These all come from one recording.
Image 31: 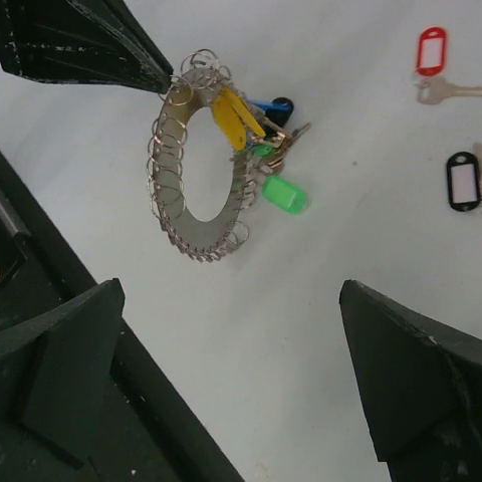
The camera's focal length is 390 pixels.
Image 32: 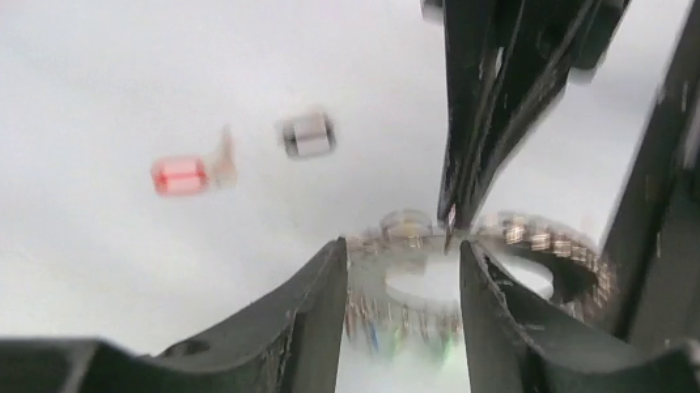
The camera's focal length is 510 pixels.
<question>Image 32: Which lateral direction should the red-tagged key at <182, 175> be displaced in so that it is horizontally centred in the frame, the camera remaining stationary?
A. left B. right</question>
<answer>B. right</answer>
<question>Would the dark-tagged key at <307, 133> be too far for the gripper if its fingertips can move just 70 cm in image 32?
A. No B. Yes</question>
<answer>A. No</answer>
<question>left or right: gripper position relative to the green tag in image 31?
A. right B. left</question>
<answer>B. left</answer>
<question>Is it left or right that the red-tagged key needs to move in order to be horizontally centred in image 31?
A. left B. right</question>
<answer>A. left</answer>
